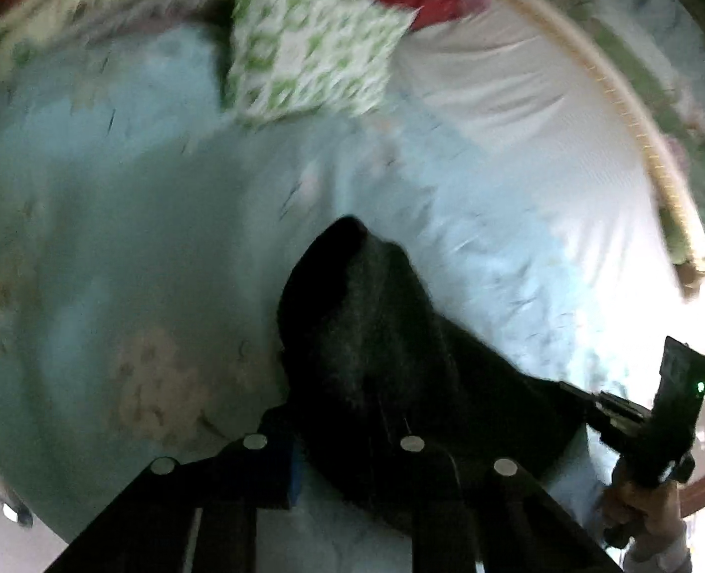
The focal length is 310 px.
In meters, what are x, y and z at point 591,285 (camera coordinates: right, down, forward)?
(0.673, -0.016, 0.673)

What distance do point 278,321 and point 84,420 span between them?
13.0 centimetres

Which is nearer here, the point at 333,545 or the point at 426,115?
the point at 333,545

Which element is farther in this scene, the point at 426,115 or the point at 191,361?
the point at 426,115

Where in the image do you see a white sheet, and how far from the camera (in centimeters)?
[505, 110], 52.9 centimeters

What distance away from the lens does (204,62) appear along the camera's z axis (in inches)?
9.19

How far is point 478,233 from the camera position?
1.541ft

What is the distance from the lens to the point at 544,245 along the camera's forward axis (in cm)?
59.0

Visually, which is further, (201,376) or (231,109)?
(231,109)

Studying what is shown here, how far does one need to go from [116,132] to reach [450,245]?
408mm

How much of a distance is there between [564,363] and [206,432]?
1.757ft

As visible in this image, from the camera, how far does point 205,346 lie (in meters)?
0.158

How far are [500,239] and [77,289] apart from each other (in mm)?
585

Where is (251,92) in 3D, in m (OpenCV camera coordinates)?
(-0.112, -0.228, 0.291)

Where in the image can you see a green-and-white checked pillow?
(310,50)

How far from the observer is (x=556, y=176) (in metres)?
0.547

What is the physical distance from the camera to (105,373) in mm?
116

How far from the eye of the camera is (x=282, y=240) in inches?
9.15

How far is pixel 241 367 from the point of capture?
0.164 meters
